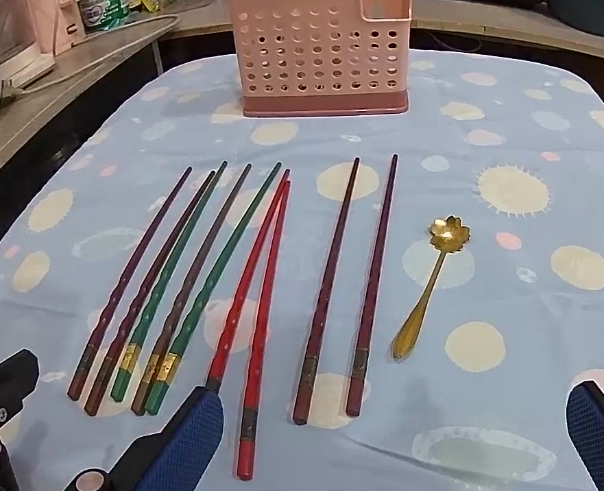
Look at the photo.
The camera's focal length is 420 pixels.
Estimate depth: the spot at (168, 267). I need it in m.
Approximately 0.308 m.
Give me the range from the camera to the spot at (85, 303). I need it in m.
Approximately 0.297 m.
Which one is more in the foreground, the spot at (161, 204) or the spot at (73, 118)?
The spot at (161, 204).
